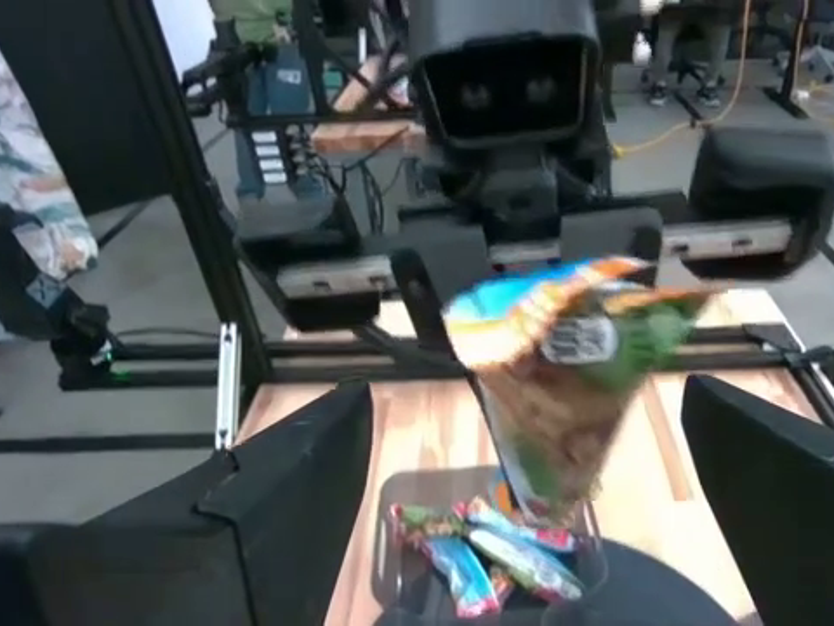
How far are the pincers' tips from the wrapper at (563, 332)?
2.8 centimeters.
